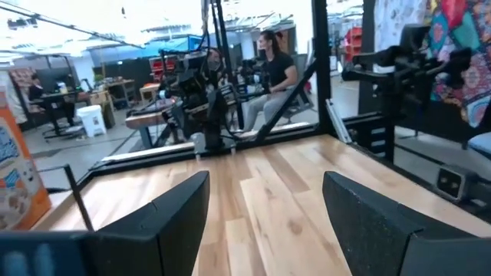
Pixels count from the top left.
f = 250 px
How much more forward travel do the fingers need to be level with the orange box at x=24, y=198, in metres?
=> 0.090 m
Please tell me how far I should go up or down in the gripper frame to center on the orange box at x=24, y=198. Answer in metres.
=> Down by 0.068 m
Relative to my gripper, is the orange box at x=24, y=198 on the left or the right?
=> Left
